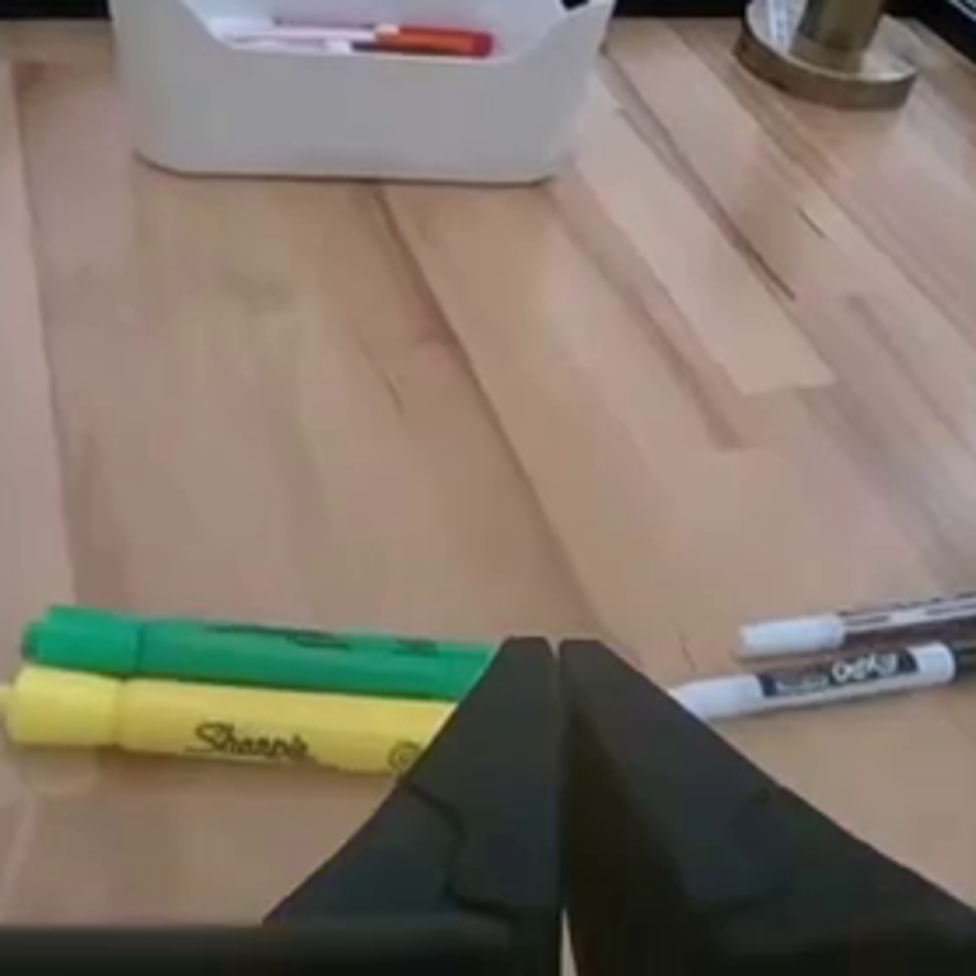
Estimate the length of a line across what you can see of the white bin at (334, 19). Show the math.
True size ~ 18.3 cm
Endpoints: (114, 13), (604, 27)
Size in the image = sqrt((604 - 114)**2 + (27 - 13)**2) = 490 px
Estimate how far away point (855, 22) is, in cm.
58.2
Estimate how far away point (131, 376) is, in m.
0.366
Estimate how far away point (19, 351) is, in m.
0.367
